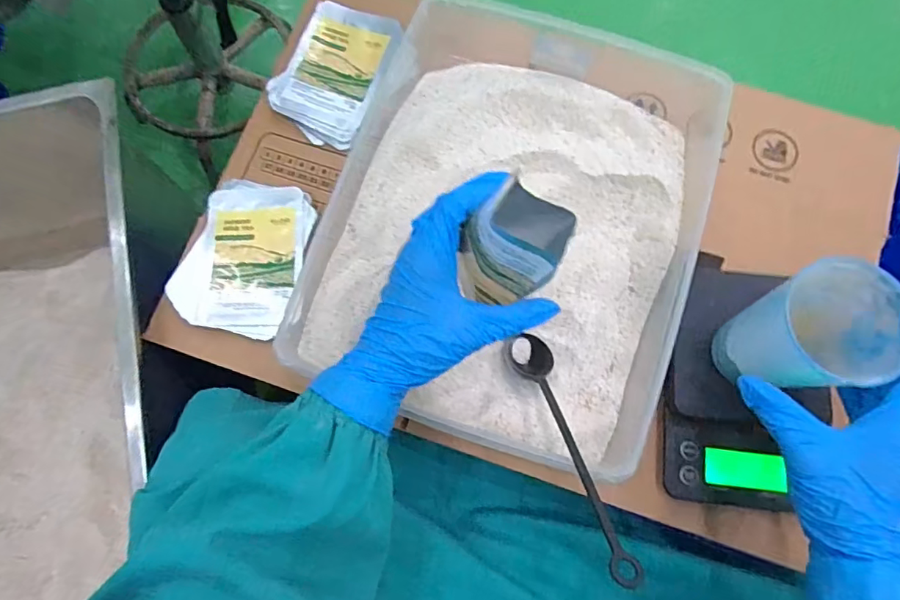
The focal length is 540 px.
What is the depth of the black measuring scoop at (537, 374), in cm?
38.9
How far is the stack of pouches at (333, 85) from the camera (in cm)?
52.4
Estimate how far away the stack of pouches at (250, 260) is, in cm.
47.6
